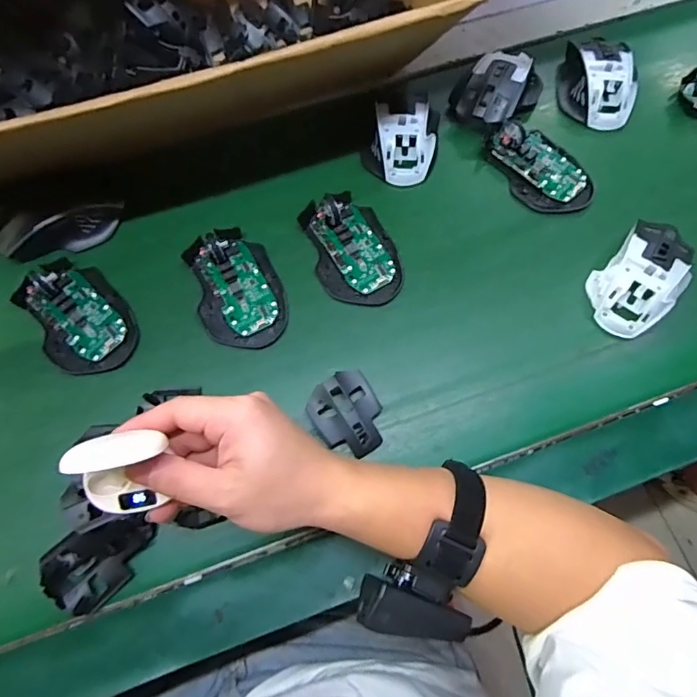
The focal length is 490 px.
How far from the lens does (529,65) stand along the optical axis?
0.47 metres

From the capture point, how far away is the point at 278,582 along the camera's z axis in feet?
1.18

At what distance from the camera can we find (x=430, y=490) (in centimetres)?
31.3

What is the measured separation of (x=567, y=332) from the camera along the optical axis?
419 mm

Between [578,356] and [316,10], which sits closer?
[578,356]

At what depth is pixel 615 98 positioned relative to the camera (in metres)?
0.48

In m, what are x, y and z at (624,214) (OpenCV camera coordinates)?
(0.257, -0.125, 0.452)

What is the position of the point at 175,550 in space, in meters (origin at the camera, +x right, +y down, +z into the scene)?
(-0.133, 0.154, 0.378)

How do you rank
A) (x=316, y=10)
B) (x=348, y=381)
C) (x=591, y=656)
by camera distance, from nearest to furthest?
(x=591, y=656), (x=348, y=381), (x=316, y=10)

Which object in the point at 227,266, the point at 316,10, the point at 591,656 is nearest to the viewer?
the point at 591,656

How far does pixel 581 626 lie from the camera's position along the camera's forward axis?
269 mm

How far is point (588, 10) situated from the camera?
549mm

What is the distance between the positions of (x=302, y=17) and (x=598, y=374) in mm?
446

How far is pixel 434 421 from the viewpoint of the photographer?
0.40 m

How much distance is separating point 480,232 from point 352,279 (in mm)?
133

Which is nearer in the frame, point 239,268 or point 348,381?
point 348,381

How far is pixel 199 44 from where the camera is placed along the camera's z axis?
0.48 m

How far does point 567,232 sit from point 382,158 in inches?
7.32

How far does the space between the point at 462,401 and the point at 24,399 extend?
0.37m

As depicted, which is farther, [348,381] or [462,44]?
[462,44]

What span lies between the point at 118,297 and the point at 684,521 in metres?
1.16

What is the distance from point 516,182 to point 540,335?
155 millimetres

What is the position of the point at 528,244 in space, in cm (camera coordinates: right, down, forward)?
(16.7, -9.7, 45.0)
